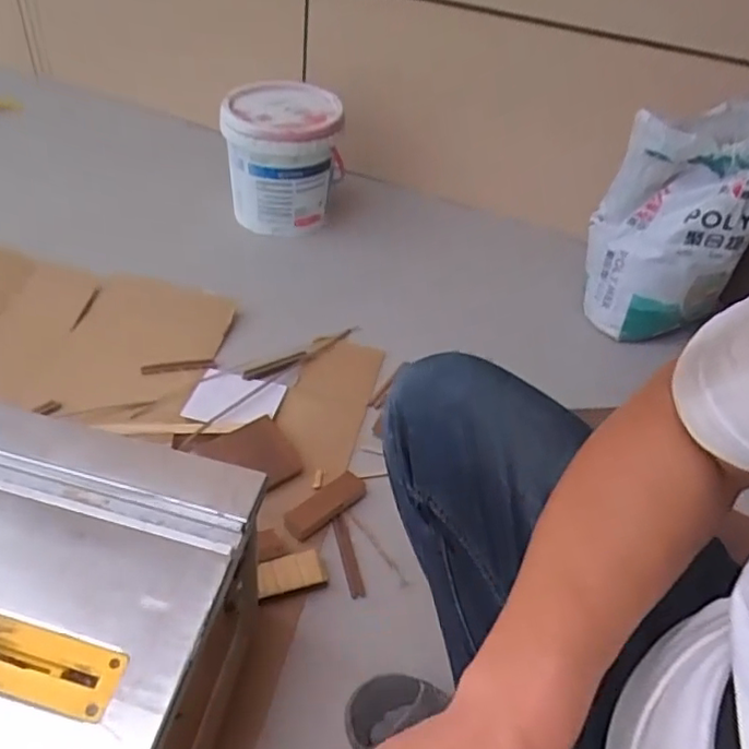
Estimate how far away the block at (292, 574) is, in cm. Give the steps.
Opposite edges: (257, 582), (325, 566)
True span ≈ 8.9 cm
Span in the image = √((325 - 257)² + (582 - 566)²) = 70 px
Focal length ≈ 650 px
Depth = focal length · true span / span in the image = 650 · 8.9 / 70 = 82.6 cm
